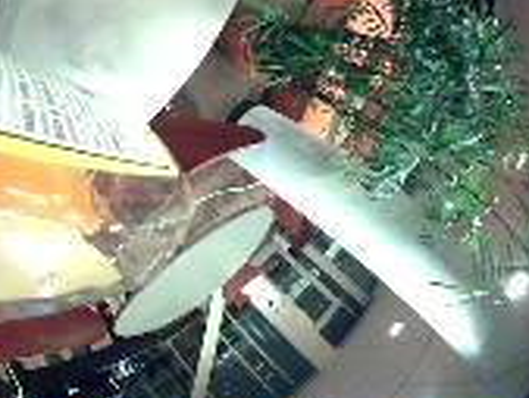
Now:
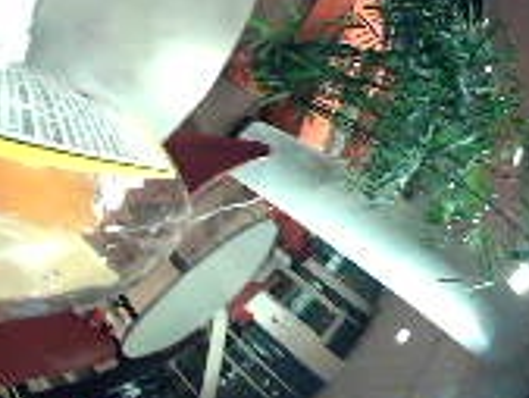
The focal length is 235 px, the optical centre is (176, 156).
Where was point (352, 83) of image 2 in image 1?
[356, 70]
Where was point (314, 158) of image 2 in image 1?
[315, 146]
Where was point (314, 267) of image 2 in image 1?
[312, 254]
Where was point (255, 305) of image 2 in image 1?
[252, 288]
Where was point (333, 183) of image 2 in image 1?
[333, 173]
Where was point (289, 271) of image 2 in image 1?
[287, 255]
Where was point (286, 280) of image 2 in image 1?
[284, 264]
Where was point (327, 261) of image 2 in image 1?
[325, 249]
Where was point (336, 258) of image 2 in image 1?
[334, 247]
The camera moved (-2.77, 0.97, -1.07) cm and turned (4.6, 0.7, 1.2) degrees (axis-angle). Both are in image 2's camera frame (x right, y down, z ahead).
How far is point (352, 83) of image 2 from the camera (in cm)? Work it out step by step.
Match in image 1: (356, 70)
Lens distortion: too large to triangulate
Depth ≈ 86.7 cm
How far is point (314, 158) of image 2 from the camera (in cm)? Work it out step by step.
Match in image 1: (315, 146)
Lens distortion: too large to triangulate
Depth ≈ 140.7 cm
